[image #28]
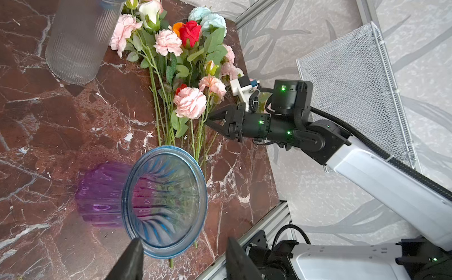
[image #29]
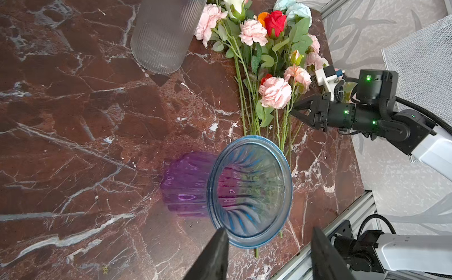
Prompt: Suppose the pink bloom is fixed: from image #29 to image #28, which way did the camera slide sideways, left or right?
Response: right

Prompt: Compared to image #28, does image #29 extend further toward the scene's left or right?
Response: left

